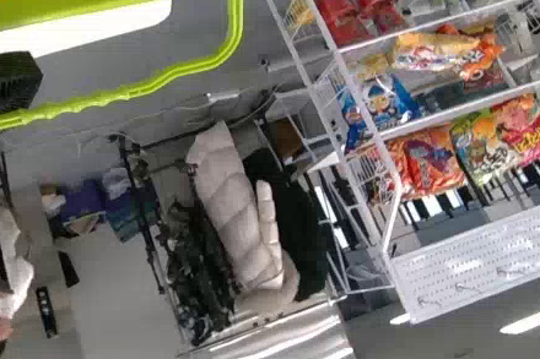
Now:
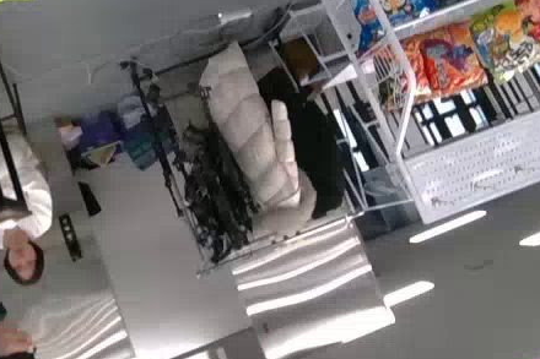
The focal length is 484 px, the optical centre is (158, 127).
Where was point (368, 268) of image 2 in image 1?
[349, 351]
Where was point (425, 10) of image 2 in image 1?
[407, 113]
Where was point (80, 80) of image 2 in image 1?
[68, 150]
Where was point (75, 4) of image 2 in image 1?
[70, 80]
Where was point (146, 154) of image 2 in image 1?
[128, 225]
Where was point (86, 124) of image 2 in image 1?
[70, 192]
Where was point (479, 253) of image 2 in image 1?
[461, 339]
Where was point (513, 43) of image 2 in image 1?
[490, 148]
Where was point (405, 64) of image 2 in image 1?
[390, 164]
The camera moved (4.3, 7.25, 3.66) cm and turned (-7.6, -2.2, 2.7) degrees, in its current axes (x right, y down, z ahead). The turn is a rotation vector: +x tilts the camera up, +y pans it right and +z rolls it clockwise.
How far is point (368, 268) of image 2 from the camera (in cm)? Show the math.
Match in image 1: (349, 351)
Lens distortion: small
With the camera's turn undone = (349, 351) rotated by (7.6, 2.2, -2.7) degrees = (369, 271)
Disparity in y = 271 - 268 = 3 px, too small to triangulate
Depth by eye ≈ 361.8 cm
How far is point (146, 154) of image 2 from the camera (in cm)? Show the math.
Match in image 1: (128, 225)
Lens distortion: small
With the camera's turn undone = (128, 225) rotated by (7.6, 2.2, -2.7) degrees = (150, 160)
Disparity in y = 160 - 154 = 6 px, too small to triangulate
Depth by eye ≈ 440.7 cm
